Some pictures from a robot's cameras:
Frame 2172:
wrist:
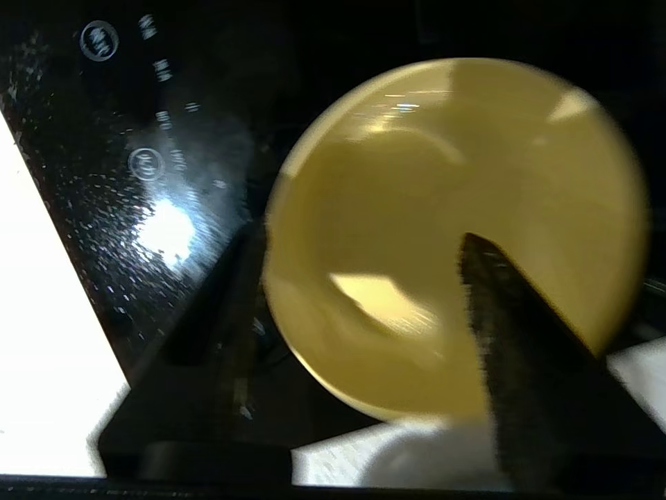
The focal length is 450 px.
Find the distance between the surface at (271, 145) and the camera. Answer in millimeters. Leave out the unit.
185
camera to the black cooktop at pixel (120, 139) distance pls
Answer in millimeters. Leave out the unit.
181
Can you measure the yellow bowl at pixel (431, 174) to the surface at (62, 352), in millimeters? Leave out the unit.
184
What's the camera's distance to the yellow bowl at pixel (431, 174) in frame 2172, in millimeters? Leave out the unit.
181
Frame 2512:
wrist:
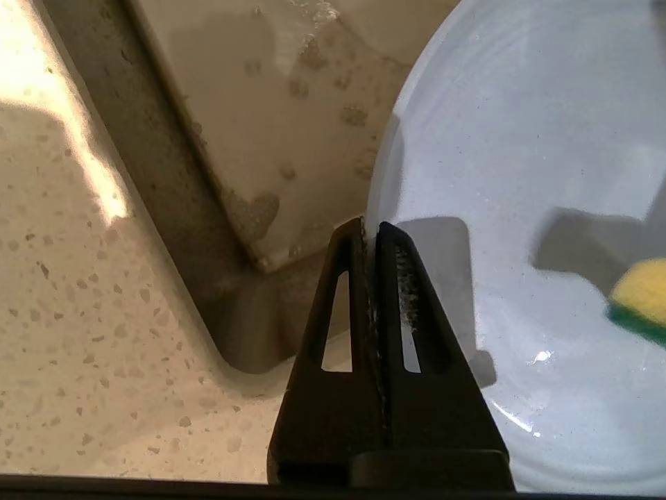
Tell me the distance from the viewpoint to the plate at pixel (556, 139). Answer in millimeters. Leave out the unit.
139
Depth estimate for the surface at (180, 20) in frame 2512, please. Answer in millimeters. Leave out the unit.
323
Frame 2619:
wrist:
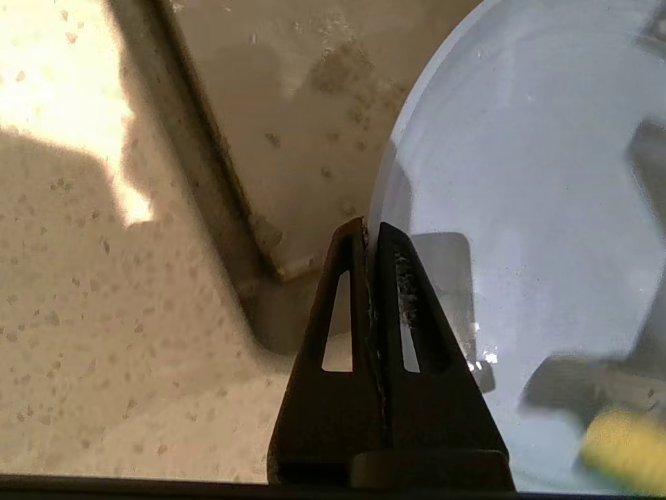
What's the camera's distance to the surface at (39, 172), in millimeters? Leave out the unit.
145
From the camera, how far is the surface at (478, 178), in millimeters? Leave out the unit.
144
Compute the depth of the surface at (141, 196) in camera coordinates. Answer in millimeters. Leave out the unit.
150
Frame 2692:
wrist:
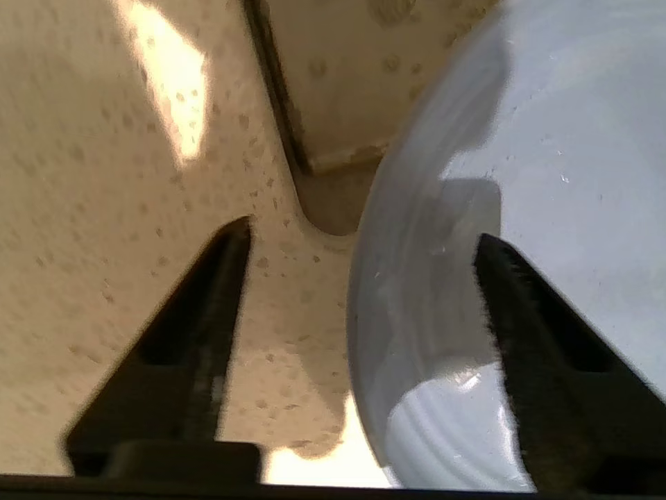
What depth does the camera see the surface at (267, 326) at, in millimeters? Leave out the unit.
143
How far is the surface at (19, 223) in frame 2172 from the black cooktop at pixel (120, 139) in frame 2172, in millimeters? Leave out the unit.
59
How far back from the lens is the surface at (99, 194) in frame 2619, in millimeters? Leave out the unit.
148
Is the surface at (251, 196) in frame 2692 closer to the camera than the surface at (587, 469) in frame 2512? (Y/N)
Y
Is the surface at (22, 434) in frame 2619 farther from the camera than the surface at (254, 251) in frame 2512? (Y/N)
N
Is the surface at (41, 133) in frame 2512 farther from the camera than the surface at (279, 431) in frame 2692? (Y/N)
N
